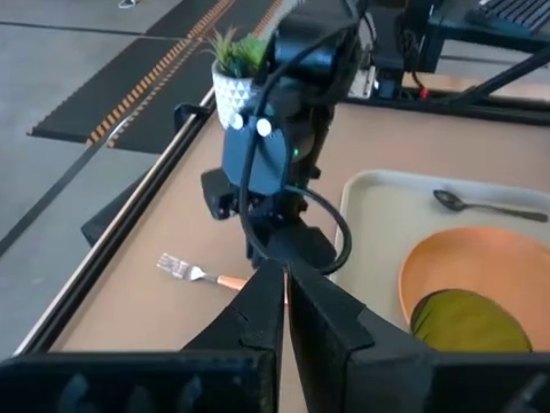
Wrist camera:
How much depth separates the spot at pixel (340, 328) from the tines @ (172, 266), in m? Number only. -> 0.491
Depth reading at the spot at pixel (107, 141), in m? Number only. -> 2.297
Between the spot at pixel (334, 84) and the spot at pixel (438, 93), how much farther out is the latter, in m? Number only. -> 0.549
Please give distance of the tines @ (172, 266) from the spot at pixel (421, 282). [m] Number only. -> 0.359
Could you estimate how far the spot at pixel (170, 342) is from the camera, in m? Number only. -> 0.480
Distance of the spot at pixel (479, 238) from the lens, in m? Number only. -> 0.542
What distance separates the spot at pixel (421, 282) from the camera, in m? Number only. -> 0.521
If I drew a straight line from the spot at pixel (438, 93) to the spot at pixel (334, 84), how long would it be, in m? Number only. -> 0.651
